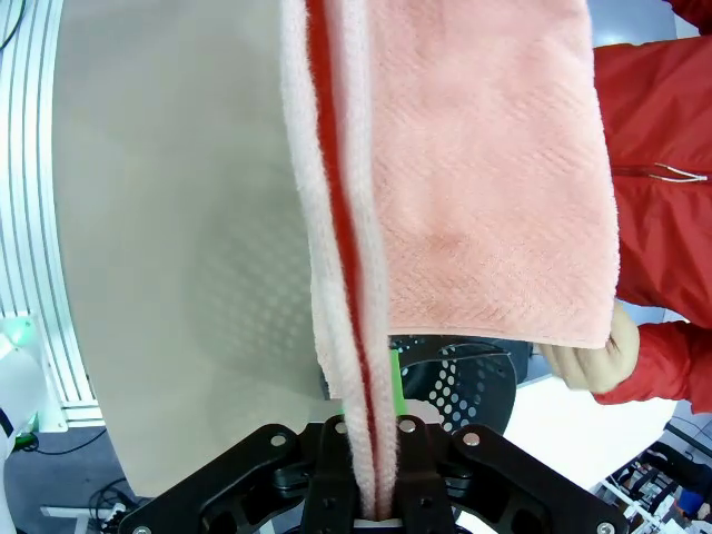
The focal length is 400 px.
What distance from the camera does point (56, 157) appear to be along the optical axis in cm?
39.6

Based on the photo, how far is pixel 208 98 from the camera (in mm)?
452

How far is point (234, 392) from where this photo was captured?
22.32 inches

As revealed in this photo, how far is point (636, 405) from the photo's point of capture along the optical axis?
43.29 inches

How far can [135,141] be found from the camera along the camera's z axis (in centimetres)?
43.3

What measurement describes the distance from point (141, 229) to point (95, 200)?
75 millimetres

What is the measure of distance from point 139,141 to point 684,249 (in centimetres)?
63.3

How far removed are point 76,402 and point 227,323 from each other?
0.40 m

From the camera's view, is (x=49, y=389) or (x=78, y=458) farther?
(x=78, y=458)

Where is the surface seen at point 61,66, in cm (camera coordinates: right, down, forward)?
(-37.7, -26.6, 36.4)

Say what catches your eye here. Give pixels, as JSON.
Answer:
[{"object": "towel", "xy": [490, 167]}]

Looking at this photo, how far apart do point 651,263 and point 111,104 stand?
657mm

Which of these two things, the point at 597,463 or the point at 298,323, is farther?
the point at 597,463

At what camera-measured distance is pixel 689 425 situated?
4.139 ft

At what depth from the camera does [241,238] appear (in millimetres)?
515

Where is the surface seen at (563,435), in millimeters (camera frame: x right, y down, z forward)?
(567, 442, 945)

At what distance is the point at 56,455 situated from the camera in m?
1.28

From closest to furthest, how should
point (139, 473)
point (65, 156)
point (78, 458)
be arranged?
point (65, 156)
point (139, 473)
point (78, 458)
